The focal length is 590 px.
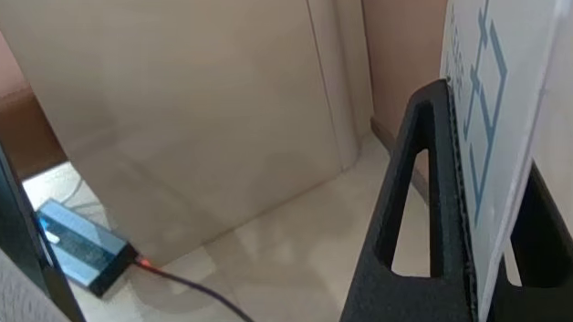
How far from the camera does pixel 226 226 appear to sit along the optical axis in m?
1.131

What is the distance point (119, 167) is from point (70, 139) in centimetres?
9.2

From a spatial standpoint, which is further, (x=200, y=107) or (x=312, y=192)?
(x=312, y=192)

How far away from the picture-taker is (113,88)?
84.0 cm

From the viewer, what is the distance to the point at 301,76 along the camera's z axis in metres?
0.973

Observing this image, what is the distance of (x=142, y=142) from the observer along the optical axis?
36.22 inches

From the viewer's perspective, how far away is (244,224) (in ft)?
3.819

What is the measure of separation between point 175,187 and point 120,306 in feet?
0.934

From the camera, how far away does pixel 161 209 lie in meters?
1.031

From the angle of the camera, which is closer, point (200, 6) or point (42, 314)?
point (42, 314)

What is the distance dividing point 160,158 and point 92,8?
27.3cm

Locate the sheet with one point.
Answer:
(491, 103)

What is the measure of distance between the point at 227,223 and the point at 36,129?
389 mm

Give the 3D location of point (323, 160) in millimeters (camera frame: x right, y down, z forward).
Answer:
(74, -2, 1135)

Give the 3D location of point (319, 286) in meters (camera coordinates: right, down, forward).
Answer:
(0.062, 0.221, 1.053)

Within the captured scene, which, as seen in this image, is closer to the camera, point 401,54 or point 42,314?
point 42,314

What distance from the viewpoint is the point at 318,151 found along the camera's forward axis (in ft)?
3.653

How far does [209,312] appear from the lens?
1.094 m
